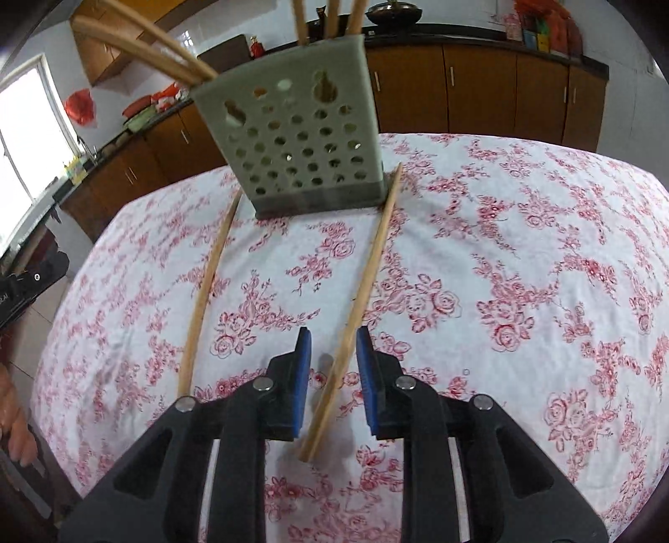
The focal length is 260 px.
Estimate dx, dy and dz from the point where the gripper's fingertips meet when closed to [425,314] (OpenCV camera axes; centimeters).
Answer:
(5.3, -1.2, 1.4)

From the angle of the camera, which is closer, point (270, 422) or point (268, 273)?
point (270, 422)

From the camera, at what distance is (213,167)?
4.757 ft

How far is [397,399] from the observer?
74mm

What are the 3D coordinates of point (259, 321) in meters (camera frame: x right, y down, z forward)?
(-0.049, 0.033, 0.166)

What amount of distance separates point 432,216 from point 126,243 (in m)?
0.42

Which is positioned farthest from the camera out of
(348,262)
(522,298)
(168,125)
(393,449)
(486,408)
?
(168,125)

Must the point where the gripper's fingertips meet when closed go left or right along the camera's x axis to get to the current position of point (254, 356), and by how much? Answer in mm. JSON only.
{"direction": "left", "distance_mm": 50}

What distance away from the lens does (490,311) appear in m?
0.13

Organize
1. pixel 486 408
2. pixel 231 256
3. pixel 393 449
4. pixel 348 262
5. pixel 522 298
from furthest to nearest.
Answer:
1. pixel 231 256
2. pixel 348 262
3. pixel 522 298
4. pixel 393 449
5. pixel 486 408

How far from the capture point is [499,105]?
36.16 inches

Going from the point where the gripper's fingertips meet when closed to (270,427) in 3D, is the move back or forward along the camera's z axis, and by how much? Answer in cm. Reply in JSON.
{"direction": "back", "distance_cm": 6.6}

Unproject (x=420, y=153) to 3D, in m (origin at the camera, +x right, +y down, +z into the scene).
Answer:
(0.099, -0.137, 0.259)

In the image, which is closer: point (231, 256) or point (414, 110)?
point (231, 256)

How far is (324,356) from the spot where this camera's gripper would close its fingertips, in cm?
1.8

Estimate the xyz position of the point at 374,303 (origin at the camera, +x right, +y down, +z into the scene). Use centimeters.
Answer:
(2.5, 1.9, 15.6)

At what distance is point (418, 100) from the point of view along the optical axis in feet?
3.35

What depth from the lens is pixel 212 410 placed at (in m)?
0.07

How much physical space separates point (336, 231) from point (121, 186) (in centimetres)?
166.9

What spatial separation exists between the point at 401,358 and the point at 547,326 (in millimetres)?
97

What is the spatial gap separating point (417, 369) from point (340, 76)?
0.18 m

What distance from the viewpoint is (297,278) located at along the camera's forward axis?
0.18 meters

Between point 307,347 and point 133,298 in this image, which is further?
point 133,298

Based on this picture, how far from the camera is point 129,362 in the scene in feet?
0.55

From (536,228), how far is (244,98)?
0.25m

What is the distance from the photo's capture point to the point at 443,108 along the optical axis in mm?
1026

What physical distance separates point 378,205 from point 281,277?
10.2 cm
